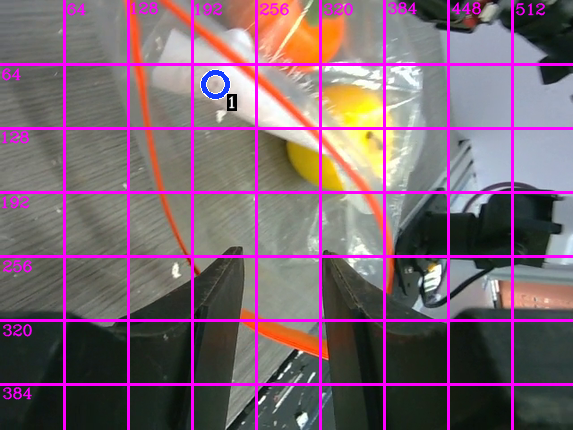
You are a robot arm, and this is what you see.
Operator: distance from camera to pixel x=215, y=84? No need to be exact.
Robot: ~12 cm.
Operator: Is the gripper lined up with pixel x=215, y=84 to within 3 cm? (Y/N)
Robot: N.
